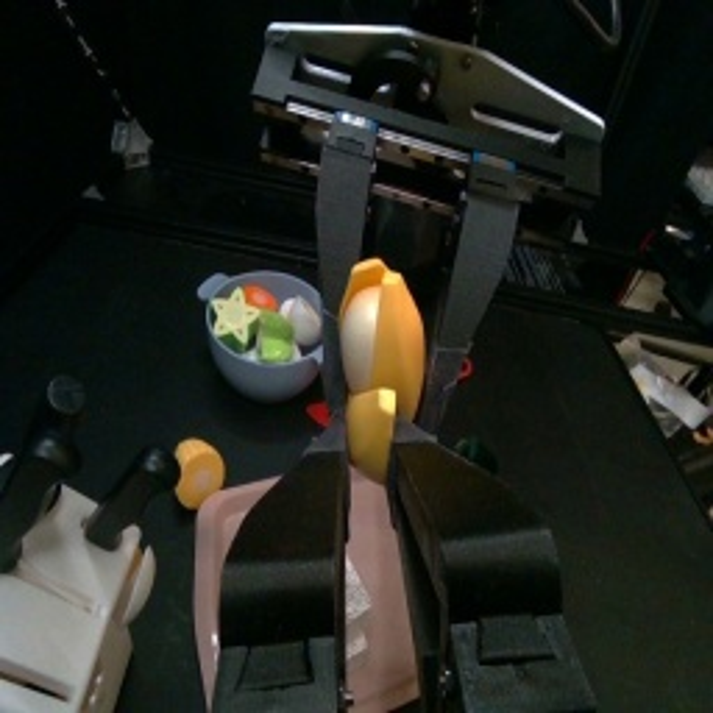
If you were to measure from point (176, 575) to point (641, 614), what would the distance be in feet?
1.215

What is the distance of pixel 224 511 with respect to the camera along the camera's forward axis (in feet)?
1.110

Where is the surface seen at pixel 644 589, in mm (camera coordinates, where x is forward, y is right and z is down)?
(373, 249, 149)

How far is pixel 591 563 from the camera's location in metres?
0.380

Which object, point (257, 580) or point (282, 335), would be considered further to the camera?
point (282, 335)

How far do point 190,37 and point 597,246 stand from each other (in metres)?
0.753

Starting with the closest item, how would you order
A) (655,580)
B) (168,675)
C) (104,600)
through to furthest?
(104,600) → (168,675) → (655,580)

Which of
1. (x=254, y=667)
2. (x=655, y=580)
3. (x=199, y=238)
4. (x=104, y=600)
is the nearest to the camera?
(x=254, y=667)

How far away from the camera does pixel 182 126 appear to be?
71.4 cm

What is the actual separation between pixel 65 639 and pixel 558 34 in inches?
29.93

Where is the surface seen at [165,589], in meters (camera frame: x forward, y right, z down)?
(0.301, -0.133, 0.119)

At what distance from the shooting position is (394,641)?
0.991 ft

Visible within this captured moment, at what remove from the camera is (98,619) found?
17.9 centimetres

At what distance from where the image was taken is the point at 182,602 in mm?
297

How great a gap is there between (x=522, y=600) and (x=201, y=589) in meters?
0.274

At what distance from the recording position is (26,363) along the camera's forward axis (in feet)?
1.340

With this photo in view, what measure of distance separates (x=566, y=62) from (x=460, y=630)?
0.751 m

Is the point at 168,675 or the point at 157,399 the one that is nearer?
the point at 168,675

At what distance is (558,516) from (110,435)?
0.409m

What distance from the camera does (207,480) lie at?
340 mm

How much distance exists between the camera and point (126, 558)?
0.199 metres

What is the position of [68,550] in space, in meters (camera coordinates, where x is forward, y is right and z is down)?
(0.184, -0.123, 0.061)

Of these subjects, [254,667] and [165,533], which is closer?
[254,667]
